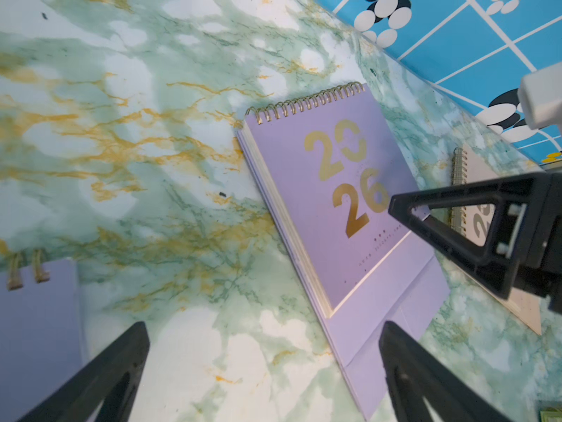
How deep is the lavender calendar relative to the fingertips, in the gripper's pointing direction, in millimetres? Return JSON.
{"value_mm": 131}
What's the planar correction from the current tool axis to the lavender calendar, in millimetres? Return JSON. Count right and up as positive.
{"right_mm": 55, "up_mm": 28}
